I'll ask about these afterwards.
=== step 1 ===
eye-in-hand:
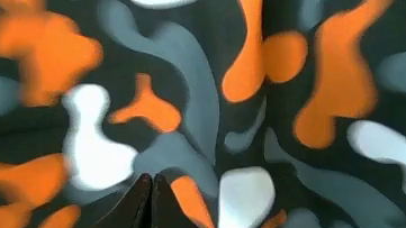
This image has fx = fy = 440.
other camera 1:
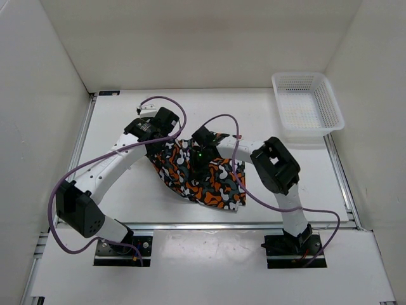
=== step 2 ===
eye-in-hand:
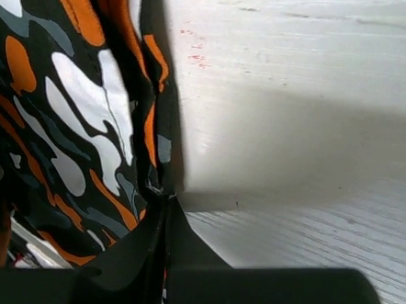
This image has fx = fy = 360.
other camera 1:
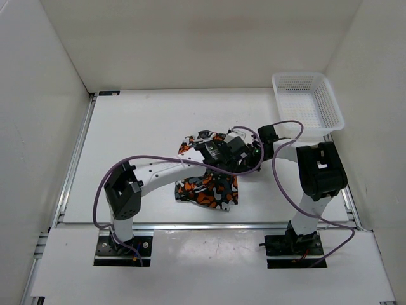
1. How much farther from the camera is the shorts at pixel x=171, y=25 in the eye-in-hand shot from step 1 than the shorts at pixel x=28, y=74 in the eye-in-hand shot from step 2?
3.1 cm
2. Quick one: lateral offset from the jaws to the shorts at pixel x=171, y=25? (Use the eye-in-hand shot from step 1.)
0.5 cm right
